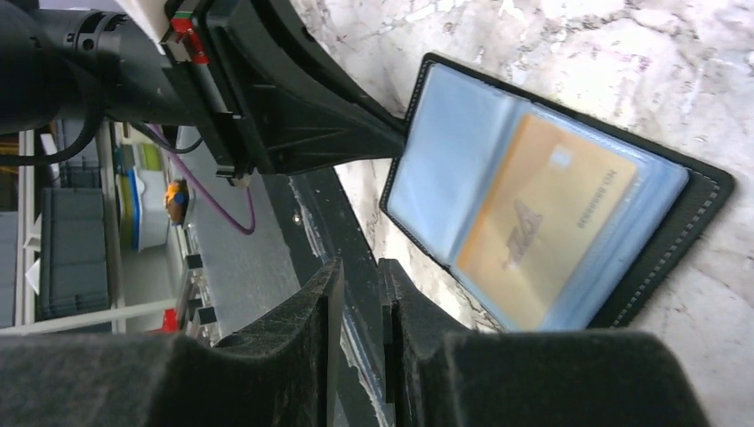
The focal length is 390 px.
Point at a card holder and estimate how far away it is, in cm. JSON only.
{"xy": [708, 189], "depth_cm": 12.2}
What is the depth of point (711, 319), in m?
0.128
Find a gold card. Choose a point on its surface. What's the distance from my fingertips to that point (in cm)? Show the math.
Where the fingertips would meet: pixel (362, 263), depth ≈ 14.9 cm
Gold card: pixel (561, 181), depth ≈ 15.8 cm
Forward = object depth − fingertip depth = 15.8 − 14.9 = 0.9 cm
Right of the fingertips ≈ 8.1 cm
Down from the fingertips ≈ -3.2 cm
Total distance = √(forward² + right² + down²) = √(0.9² + 8.1² + (-3.2)²) = 8.8 cm
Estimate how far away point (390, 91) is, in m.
0.255
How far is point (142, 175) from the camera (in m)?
2.089
